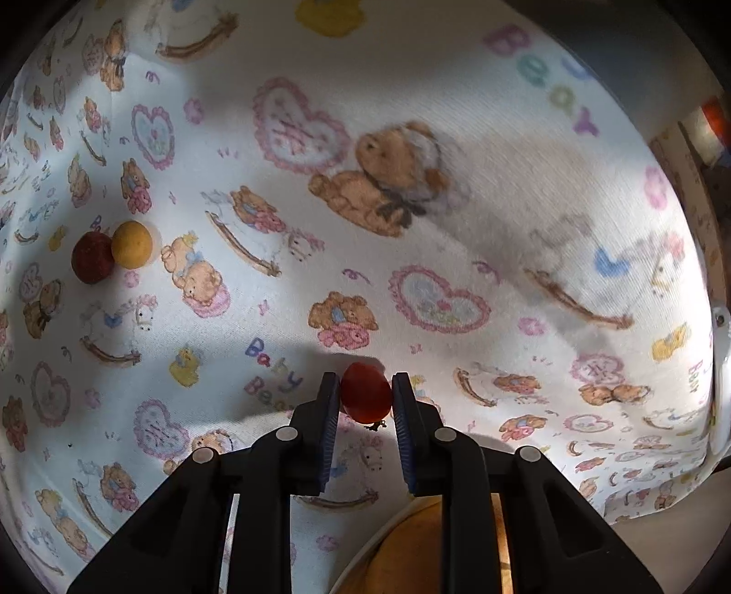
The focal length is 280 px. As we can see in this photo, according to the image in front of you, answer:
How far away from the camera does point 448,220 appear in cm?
6.3

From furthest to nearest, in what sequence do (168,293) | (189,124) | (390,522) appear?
(168,293) → (390,522) → (189,124)

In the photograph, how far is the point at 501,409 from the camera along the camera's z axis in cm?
14.2

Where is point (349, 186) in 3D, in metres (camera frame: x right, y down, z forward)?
(-0.004, -0.031, 0.067)

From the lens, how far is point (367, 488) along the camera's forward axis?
11.8cm

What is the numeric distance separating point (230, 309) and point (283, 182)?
0.07 m

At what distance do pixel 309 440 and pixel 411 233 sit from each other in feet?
0.22

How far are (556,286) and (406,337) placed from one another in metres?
0.07

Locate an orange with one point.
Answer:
(402, 555)

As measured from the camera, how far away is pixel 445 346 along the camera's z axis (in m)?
0.11

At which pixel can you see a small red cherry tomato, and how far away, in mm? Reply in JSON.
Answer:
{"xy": [366, 392], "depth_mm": 117}

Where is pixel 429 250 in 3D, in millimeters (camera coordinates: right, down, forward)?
(18, -16, 76)

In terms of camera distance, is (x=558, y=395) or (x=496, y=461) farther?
(x=558, y=395)

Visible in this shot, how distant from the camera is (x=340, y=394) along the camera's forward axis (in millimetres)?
121

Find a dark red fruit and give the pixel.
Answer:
[92,263]

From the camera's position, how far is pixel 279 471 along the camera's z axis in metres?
0.06

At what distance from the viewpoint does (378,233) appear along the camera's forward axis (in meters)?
0.08

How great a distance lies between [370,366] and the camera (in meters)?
0.12

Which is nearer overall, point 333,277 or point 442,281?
point 442,281

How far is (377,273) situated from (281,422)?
0.260 feet
